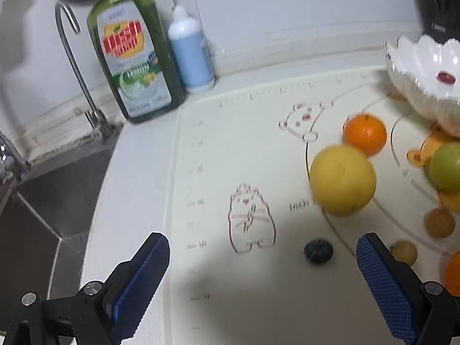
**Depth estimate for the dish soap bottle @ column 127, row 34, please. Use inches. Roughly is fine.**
about 12 in

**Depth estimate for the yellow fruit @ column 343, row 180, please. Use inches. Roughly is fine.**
about 7 in

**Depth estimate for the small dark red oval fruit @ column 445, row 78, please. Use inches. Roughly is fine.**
about 13 in

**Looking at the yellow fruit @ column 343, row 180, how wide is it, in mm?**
about 52 mm

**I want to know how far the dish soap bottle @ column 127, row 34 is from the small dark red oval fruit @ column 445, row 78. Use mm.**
about 508 mm

